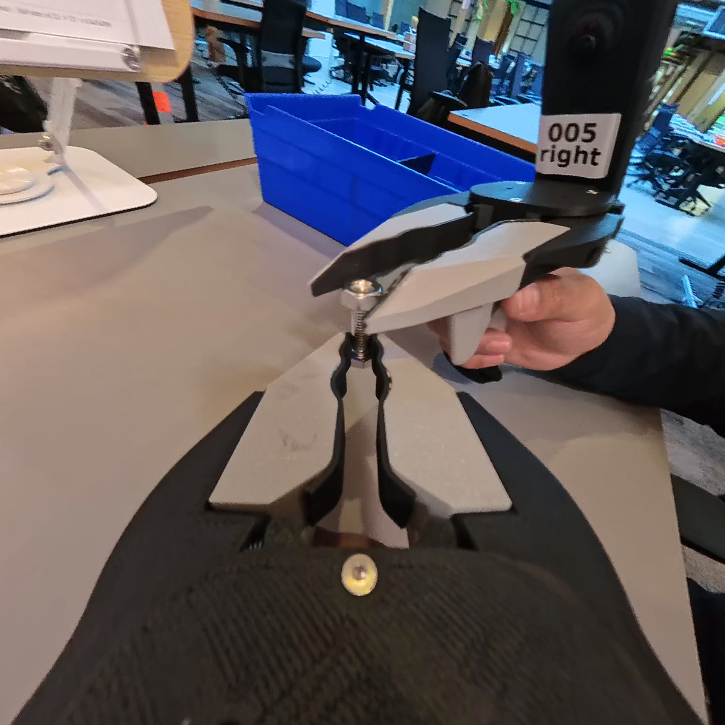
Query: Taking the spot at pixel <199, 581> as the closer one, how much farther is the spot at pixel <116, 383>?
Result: It's 0.140 metres deeper.
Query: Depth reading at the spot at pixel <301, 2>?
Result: Somewhere near 2.111 metres.
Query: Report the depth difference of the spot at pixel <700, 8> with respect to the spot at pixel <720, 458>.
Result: 3.322 metres behind.
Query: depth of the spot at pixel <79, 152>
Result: About 0.363 metres from the camera.
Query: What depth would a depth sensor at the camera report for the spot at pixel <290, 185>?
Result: Its depth is about 0.345 metres.
